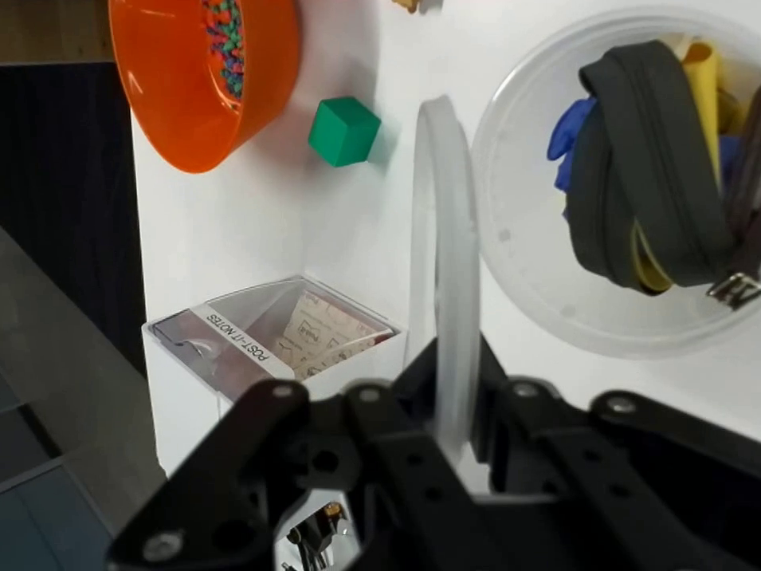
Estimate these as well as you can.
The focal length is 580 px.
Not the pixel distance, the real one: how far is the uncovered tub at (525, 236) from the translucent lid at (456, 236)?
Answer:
Approx. 0.115 metres
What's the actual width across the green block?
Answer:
Approx. 0.039 metres
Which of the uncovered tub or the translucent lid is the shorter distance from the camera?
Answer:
The translucent lid
